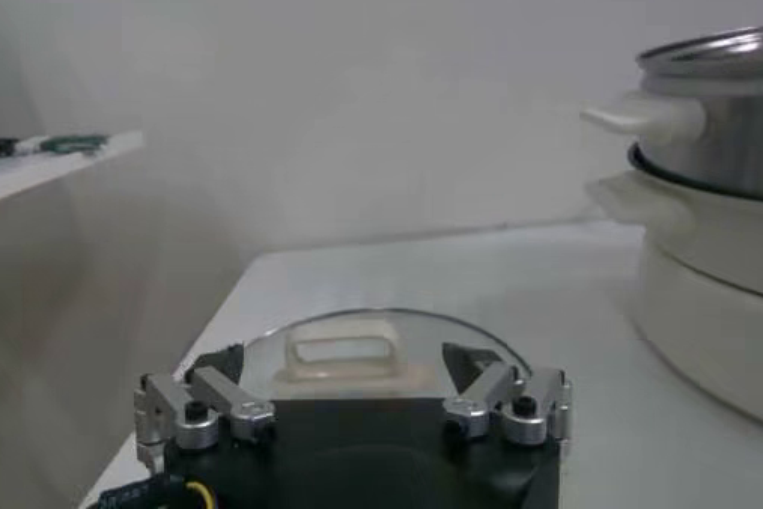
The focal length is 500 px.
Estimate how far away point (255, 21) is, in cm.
63.2
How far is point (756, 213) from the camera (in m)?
0.26
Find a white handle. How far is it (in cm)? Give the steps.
Pixel: (664, 119)
Edges: (586, 109), (704, 125)
Size in pixels = √((704 − 586)² + (125 − 109)²) = 119 px
Physical size ≈ 7.2 cm
Depth = focal length × physical size ÷ size in pixels = 500 × 7.2 ÷ 119 = 30.3 cm
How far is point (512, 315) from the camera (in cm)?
46.7
